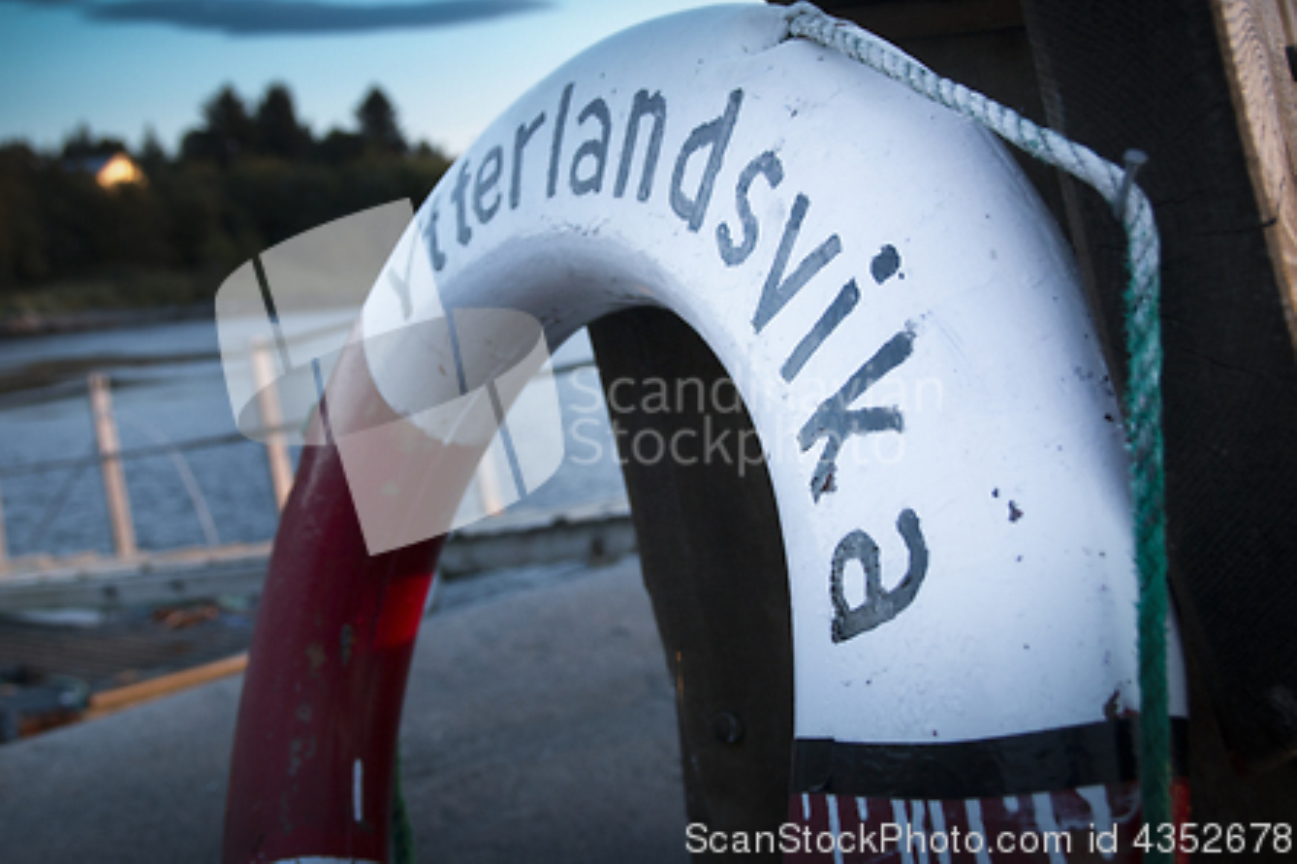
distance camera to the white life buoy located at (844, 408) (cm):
72.6
